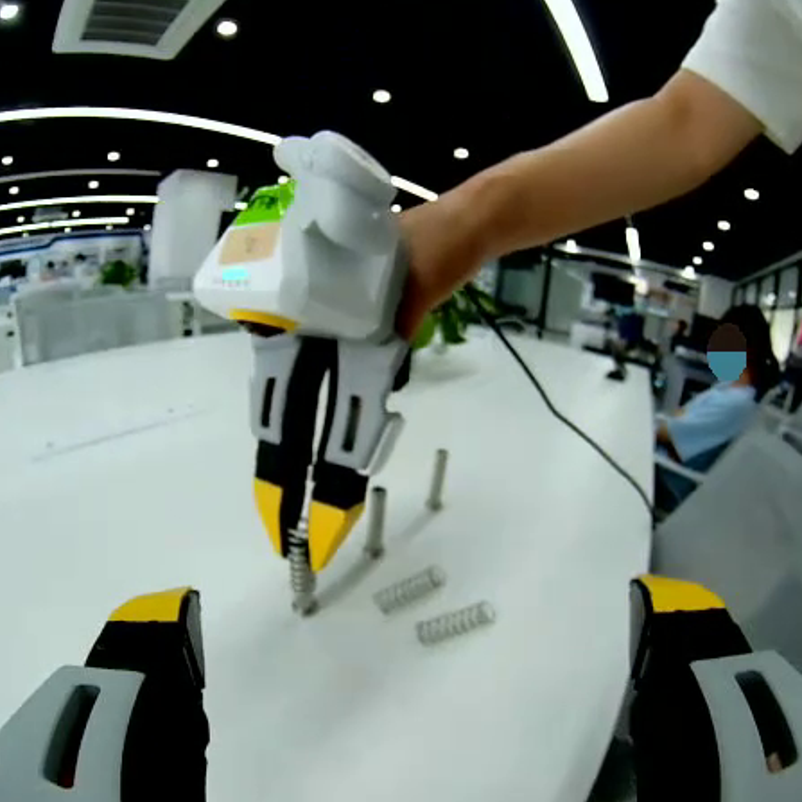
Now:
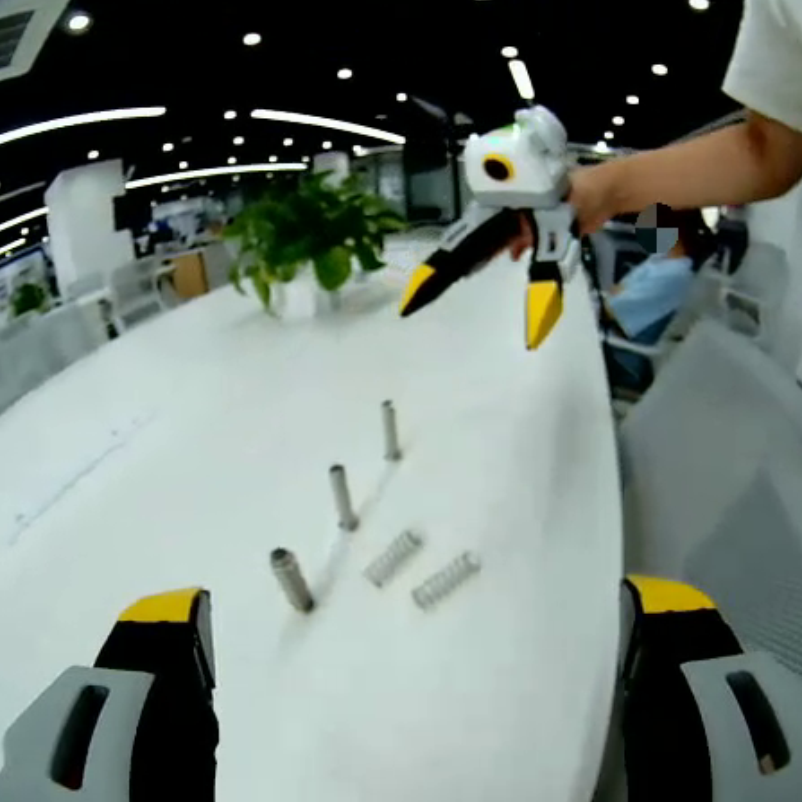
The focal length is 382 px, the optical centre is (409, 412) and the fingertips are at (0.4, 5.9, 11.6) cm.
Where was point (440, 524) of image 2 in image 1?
[462, 573]
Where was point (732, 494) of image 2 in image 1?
[762, 593]
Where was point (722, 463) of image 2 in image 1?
[749, 561]
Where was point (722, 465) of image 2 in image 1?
[749, 563]
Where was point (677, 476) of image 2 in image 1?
[704, 573]
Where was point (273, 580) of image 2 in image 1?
[286, 573]
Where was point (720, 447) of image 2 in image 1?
[750, 546]
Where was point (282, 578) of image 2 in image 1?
[295, 575]
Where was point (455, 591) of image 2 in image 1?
[463, 636]
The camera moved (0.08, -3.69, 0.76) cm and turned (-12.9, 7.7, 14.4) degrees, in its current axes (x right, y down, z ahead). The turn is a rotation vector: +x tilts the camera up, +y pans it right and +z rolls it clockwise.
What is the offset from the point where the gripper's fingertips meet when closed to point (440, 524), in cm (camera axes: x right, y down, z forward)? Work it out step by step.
Match in image 1: (462, 573)
Lens distortion: too large to triangulate
Depth by eye: about 28.5 cm
Right of the camera: about 2.4 cm
Down from the camera: about 8.6 cm
Offset = (right, down, depth) - fingertips = (2.4, 8.6, 28.5) - (0.4, 5.9, 11.6) = (2.0, 2.7, 16.9) cm
Is that point where the fingertips would close? no
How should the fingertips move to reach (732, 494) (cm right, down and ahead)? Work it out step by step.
Match in image 1: (762, 593)
Lens distortion: too large to triangulate
Depth by eye: about 19.6 cm
Right of the camera: about 23.3 cm
Down from the camera: about 5.9 cm
Offset = (right, down, depth) - fingertips = (23.3, 5.9, 19.6) - (0.4, 5.9, 11.6) = (22.9, 0.0, 8.0) cm
Is that point where the fingertips would close? no
